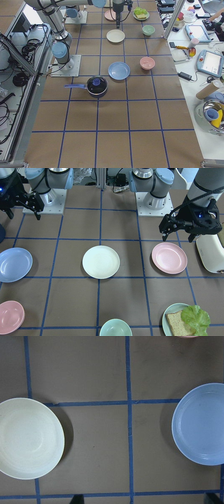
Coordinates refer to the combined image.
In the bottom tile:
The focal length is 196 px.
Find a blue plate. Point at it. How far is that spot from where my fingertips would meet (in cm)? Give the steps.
Where the fingertips would meet: pixel (142, 497), depth ≈ 16.0 cm
Blue plate: pixel (212, 423), depth ≈ 49.3 cm
Ahead = object depth - fingertip depth = 49.3 - 16.0 = 33.3 cm
Right of the fingertips ≈ 20.0 cm
Down from the fingertips ≈ -6.7 cm
Total distance = √(ahead² + right² + down²) = √(33.3² + 20.0² + (-6.7)²) = 39.4 cm
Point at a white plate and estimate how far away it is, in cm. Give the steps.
Position in the image: (26, 437)
Opposite edges: (28, 398), (28, 479)
Span in pixels = 479 - 398 = 81 px
Actual span ≈ 20.1 cm
Distance from the camera = focal length · actual span / span in pixels = 196 · 20.1 / 81 = 48.6 cm
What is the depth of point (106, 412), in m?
0.494
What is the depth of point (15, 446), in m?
0.498
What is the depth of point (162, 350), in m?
0.477
